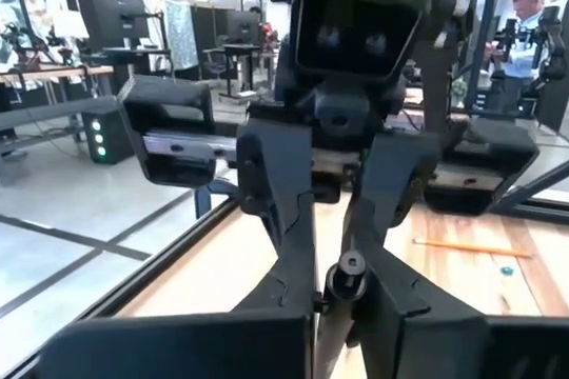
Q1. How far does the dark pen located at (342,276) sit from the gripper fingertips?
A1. About 3.3 cm.

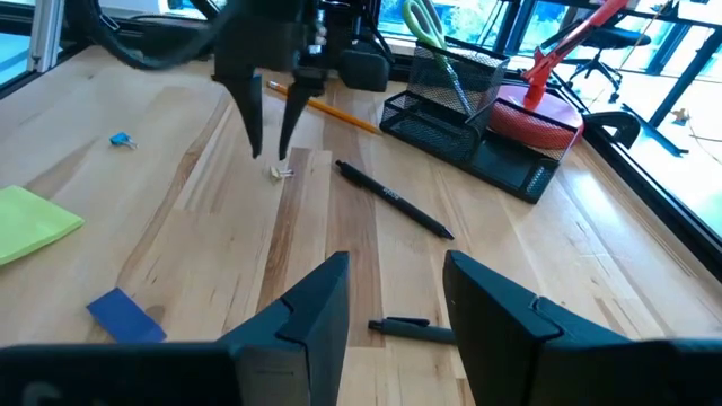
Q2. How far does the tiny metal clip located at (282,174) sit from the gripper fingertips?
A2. About 27.7 cm.

